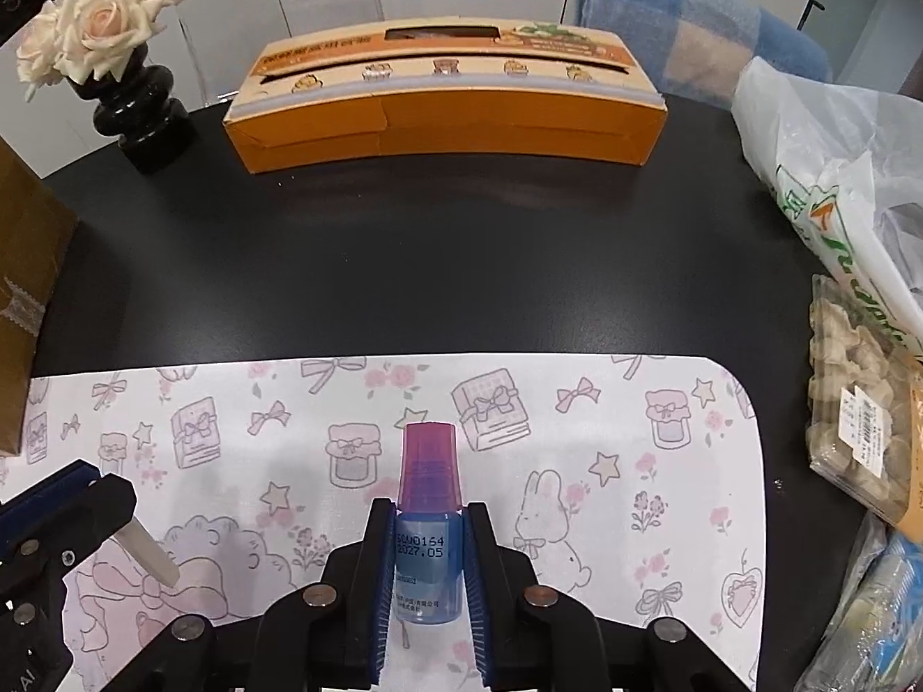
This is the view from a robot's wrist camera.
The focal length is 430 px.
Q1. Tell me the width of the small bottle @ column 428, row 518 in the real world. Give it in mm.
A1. 17 mm

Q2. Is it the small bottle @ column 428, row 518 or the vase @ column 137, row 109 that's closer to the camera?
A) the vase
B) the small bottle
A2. B

